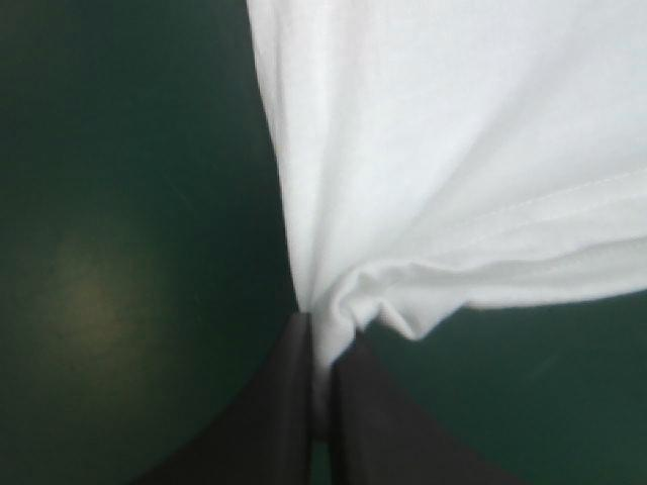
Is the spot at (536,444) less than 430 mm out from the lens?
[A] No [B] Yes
B
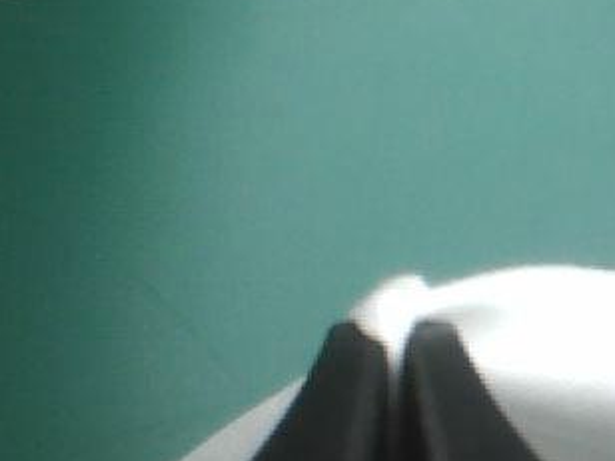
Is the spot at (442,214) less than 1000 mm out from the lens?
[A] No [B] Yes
B
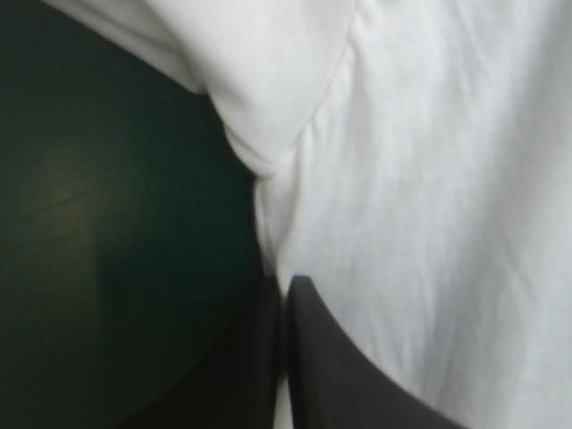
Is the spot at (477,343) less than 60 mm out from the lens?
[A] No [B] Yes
A
